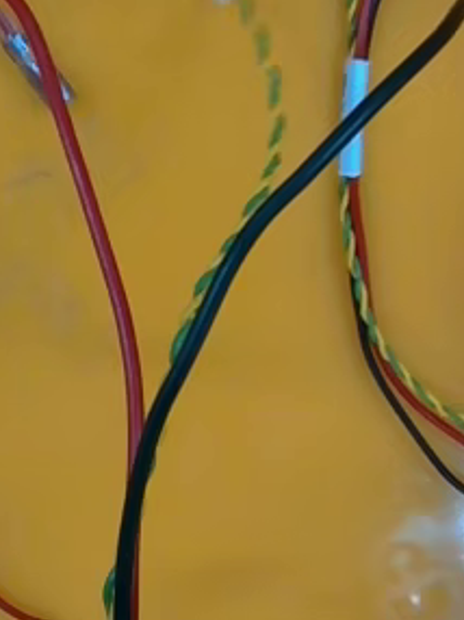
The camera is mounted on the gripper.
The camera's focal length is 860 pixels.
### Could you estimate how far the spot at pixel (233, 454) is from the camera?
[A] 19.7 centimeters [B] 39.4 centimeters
A

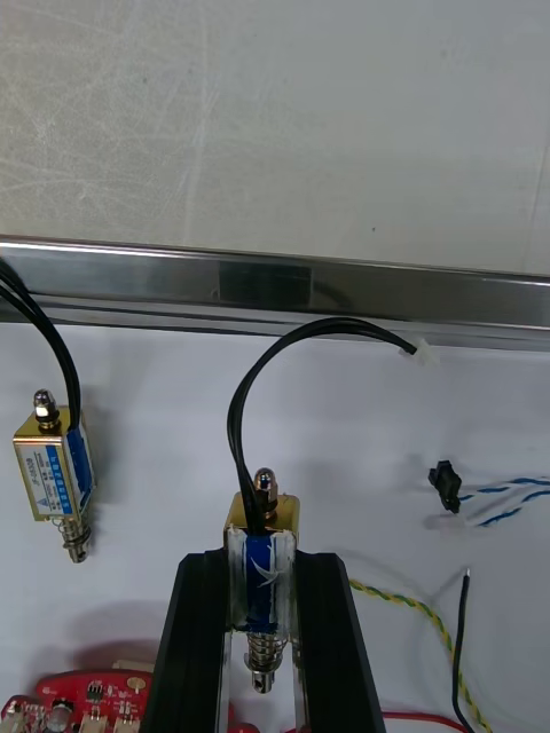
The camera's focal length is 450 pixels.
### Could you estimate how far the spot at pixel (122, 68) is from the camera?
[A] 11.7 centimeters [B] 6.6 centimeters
A

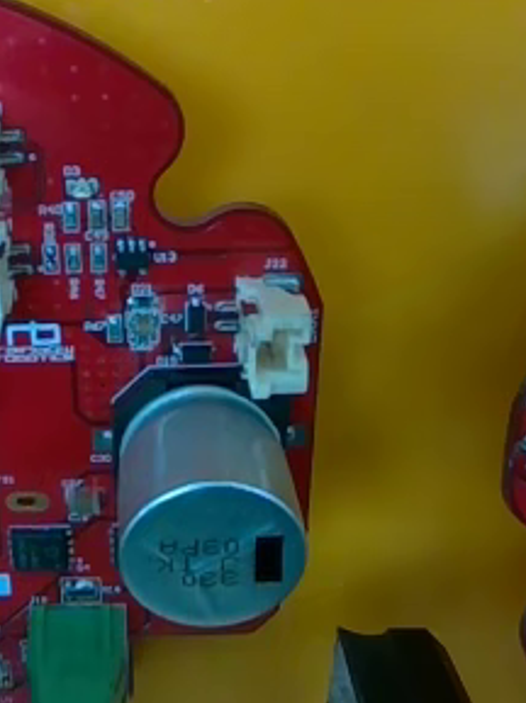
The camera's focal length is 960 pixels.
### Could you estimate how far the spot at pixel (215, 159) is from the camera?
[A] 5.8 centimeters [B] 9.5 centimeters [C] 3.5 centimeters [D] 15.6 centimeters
B

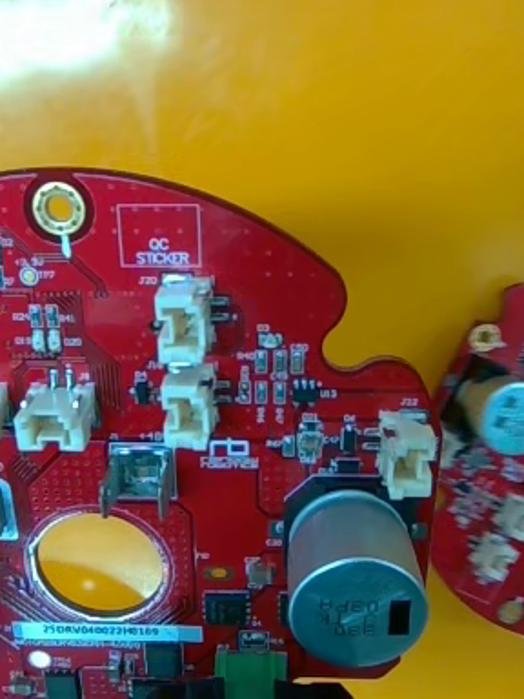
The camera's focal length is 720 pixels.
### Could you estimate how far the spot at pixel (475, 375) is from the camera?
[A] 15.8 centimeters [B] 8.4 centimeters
A

